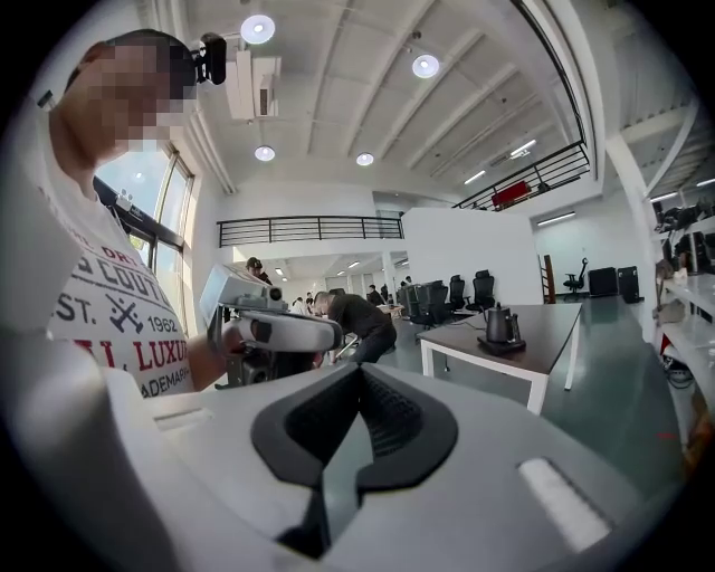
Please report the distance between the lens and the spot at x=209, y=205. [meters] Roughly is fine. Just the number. 3.08
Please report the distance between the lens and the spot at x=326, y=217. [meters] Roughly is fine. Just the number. 4.65
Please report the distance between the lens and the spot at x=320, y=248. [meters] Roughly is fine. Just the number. 4.42
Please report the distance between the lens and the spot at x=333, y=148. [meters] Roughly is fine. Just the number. 4.55
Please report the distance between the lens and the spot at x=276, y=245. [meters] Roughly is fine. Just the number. 4.01
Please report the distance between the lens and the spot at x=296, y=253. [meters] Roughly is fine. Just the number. 4.19
